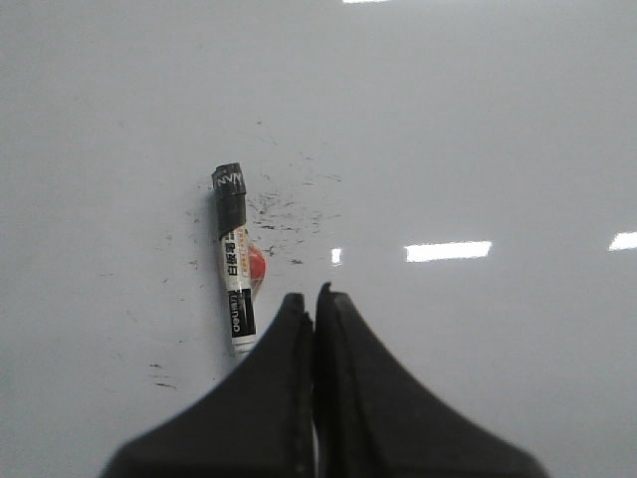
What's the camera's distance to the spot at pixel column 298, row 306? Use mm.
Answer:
116 mm
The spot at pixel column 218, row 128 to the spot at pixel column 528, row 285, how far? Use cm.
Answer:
23.7 cm
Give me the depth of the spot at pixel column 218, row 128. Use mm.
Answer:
338 mm
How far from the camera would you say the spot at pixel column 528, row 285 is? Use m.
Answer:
0.334 m
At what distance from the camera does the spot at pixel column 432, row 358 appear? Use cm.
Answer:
32.4 cm
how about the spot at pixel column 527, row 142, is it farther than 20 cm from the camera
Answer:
yes
